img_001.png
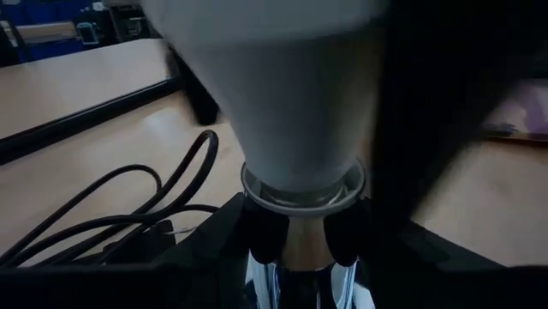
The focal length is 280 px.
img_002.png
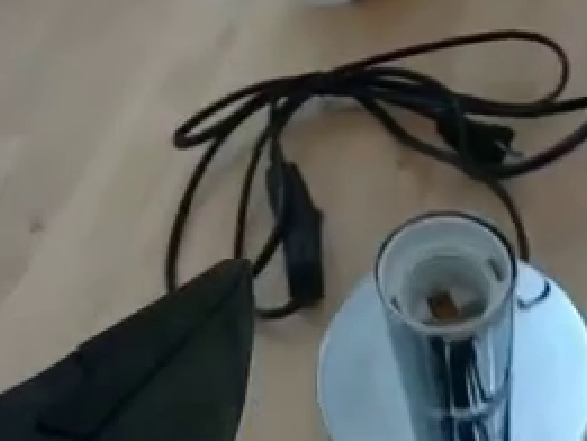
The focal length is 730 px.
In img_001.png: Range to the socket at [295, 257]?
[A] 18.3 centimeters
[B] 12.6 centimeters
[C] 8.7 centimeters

C

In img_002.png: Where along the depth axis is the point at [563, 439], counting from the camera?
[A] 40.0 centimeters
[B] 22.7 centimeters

B

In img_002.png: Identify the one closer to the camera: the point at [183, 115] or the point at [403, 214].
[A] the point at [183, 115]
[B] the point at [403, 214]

B

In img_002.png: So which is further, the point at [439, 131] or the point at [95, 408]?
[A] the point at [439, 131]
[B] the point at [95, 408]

A

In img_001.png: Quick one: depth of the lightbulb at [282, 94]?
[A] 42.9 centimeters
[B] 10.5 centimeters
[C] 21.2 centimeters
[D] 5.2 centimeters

D

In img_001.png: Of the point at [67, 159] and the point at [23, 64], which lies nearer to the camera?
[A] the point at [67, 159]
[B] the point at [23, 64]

A

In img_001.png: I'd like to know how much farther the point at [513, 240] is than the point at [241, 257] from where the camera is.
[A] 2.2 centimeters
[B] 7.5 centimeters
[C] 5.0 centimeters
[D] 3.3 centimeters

B

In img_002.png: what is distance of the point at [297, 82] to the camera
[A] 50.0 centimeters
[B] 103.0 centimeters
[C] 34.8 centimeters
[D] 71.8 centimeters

C

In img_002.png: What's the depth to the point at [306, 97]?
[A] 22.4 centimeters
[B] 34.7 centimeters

B

